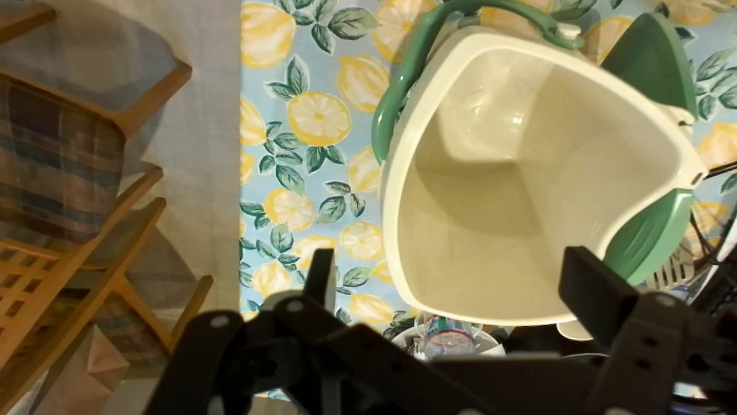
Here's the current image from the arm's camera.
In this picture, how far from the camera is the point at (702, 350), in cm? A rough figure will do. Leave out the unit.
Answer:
11
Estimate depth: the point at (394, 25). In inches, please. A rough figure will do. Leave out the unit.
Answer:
18
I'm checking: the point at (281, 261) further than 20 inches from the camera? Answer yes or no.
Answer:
Yes.
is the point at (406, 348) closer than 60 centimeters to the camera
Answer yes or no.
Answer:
No.
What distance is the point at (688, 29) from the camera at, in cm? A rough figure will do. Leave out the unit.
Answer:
45
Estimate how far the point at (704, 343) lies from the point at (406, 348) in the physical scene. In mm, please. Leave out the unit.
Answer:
710
